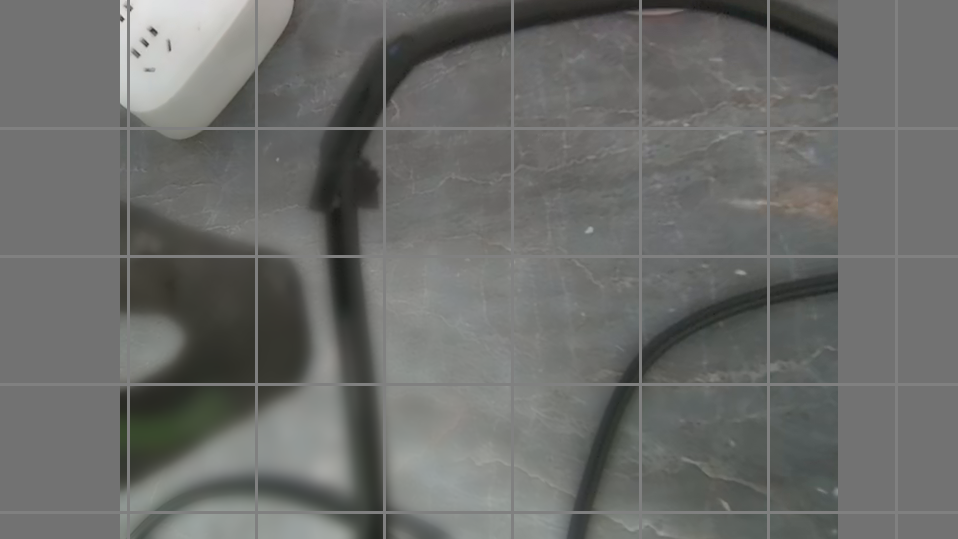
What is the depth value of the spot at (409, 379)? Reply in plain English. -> From the lens, the spot at (409, 379) is about 21 cm away.
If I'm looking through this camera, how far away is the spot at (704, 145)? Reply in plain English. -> From the viewpoint of this photo, the spot at (704, 145) is 21 cm away.
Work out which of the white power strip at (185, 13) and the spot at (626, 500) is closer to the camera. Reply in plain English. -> Looking at the white power strip at (185, 13) and the spot at (626, 500), the camera sits closer to the spot at (626, 500).
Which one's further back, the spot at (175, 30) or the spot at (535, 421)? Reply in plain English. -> Of the spot at (175, 30) and the spot at (535, 421), the more distant from the viewpoint is the spot at (175, 30).
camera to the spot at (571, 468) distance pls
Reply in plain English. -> The distance from the camera to the spot at (571, 468) is 19 cm.
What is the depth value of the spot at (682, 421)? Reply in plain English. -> From the viewpoint of this photo, the spot at (682, 421) is 19 cm away.
